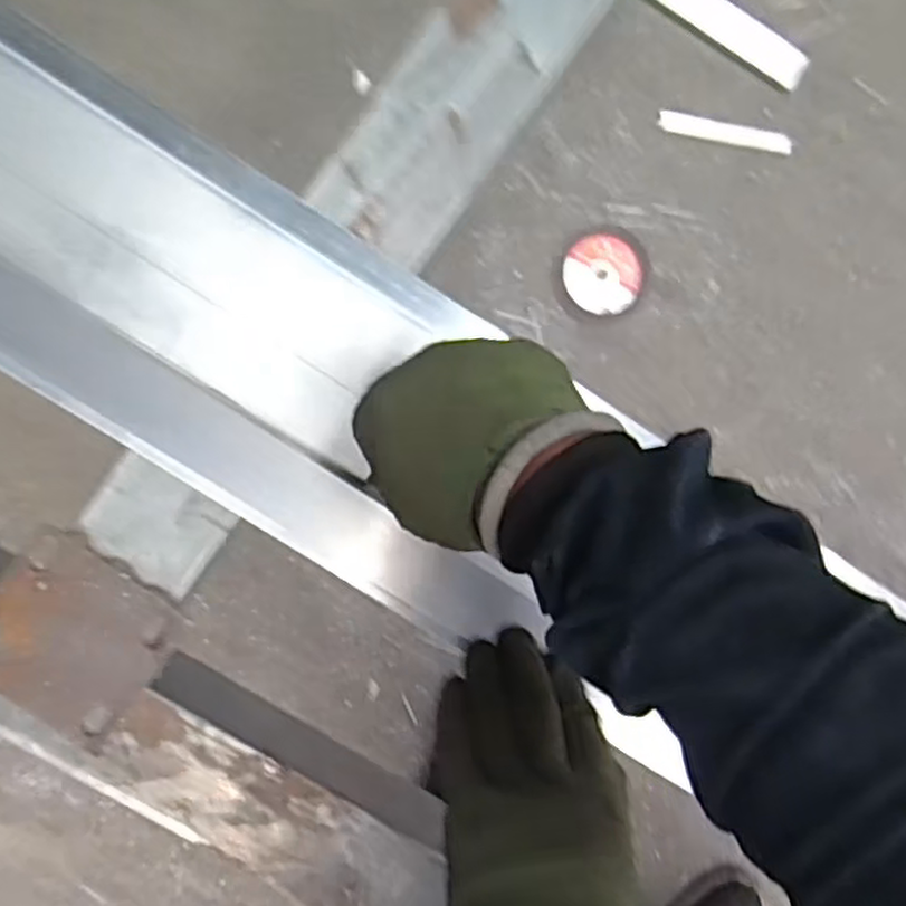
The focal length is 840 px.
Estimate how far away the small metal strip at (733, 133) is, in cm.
94.2
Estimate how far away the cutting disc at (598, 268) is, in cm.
96.1
